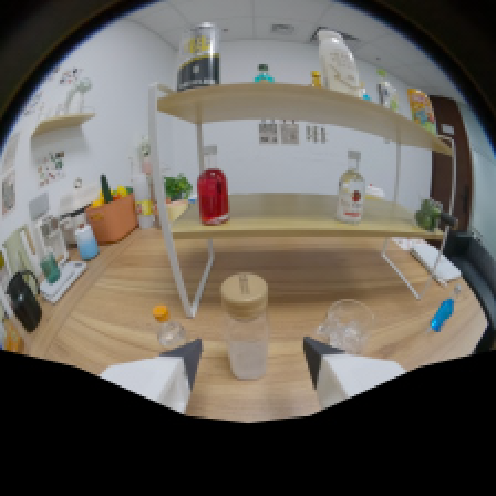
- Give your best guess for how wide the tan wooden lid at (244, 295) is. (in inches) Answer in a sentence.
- In reality, the tan wooden lid at (244, 295) is 1.3in wide.
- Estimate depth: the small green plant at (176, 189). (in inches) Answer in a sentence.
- Looking through the camera, the small green plant at (176, 189) is about 50.9in away.
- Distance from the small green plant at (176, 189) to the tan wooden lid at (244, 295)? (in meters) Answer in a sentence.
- The distance separating the tan wooden lid at (244, 295) and the small green plant at (176, 189) is roughly 1.345m.
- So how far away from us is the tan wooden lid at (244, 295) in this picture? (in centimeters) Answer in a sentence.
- The distance between the lens and the tan wooden lid at (244, 295) is 14.5cm.
